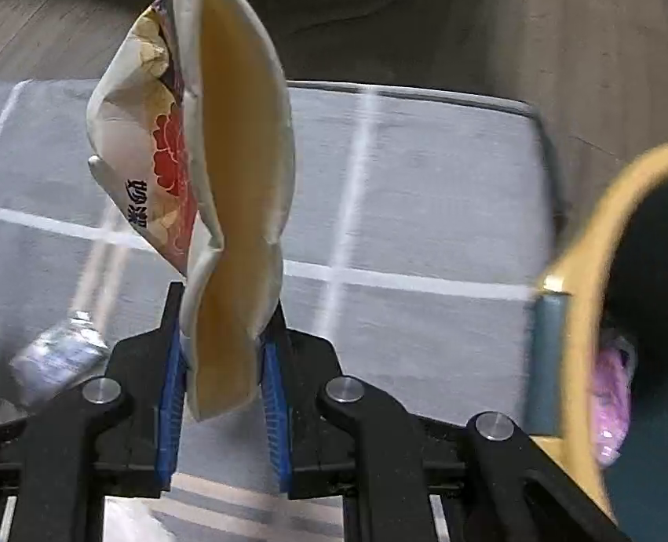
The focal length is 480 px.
1. Farther one, pixel column 572, row 26 or pixel column 304, row 195?
Pixel column 572, row 26
2. how far away is pixel column 625, row 274 from the camera in this shot
Give it in inches.
About 13.7 in
3. How far from pixel column 463, row 313 is pixel column 441, row 216, in inches?
About 2.1 in
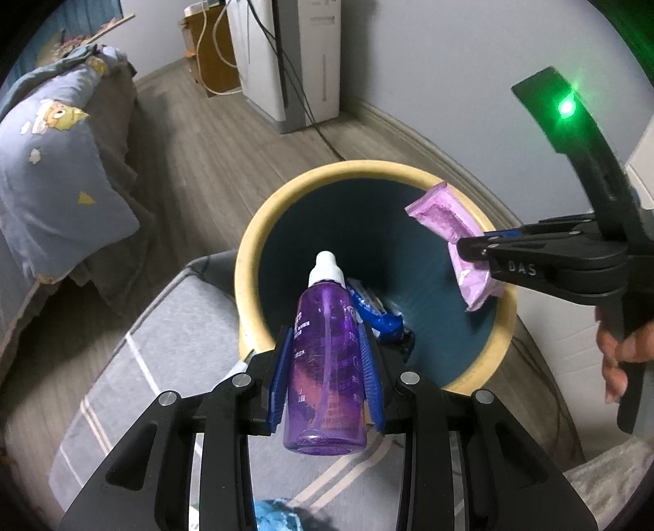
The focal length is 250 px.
4. Farther one, pixel column 388, row 417 or pixel column 526, row 197?
Pixel column 526, row 197
5. how far away is pixel column 507, row 387 from the camera in this shot
Give it in inches.
About 14.6 in
6. How far from pixel column 289, row 188 is pixel column 335, row 465, in inches?
About 10.1 in
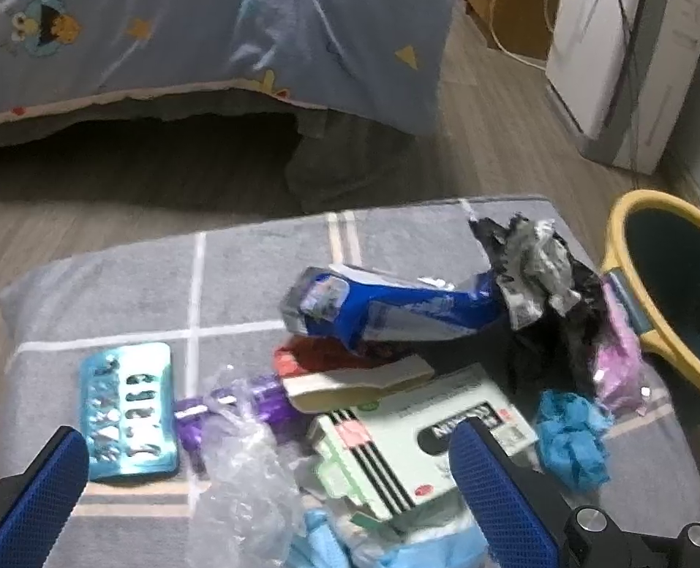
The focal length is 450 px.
7. Farther one, pixel column 85, row 529 or pixel column 69, row 153?
Pixel column 69, row 153
8. how far away is pixel column 378, row 189 from the camera in this shot
Give it in inches.
About 31.3 in
9. How far from pixel column 584, row 89 is pixel column 69, row 153, in inches?
About 48.2 in
